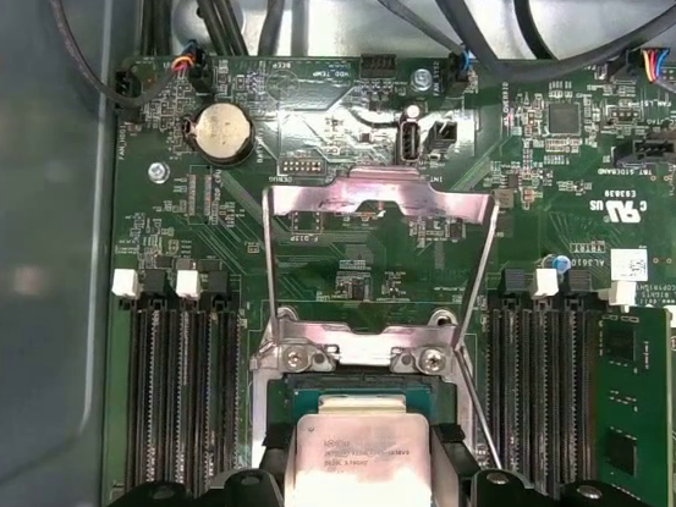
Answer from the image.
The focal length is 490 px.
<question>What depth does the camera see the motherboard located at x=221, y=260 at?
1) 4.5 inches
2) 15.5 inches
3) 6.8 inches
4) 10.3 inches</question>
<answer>3</answer>
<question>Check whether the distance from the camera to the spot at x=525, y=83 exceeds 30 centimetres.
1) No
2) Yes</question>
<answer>1</answer>
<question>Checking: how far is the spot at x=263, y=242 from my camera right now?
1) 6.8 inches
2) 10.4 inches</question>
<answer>1</answer>
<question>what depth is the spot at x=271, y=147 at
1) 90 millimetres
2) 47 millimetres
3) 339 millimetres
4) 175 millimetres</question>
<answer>4</answer>
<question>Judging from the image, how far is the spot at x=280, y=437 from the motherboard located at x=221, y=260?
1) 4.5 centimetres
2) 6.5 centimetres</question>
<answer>2</answer>
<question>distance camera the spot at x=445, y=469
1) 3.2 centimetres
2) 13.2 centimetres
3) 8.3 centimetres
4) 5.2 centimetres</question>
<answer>2</answer>
